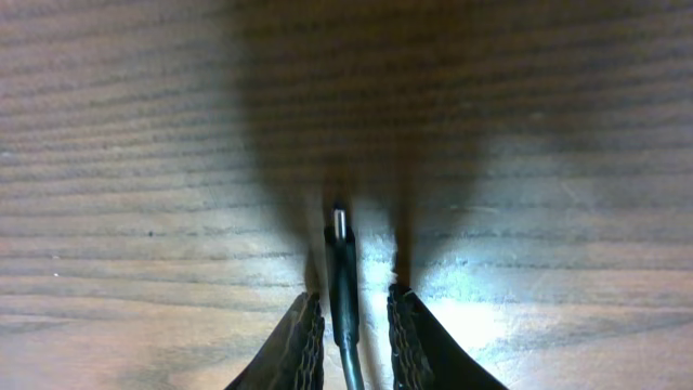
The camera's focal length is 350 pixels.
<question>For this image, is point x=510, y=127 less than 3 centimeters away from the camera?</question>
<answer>No</answer>
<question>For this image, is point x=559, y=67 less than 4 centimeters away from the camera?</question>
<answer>No</answer>
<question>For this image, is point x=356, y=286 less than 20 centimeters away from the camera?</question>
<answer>Yes</answer>
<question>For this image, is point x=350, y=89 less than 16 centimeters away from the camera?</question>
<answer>Yes</answer>
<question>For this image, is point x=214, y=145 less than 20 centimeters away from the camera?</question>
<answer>Yes</answer>
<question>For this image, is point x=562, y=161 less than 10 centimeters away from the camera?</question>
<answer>Yes</answer>
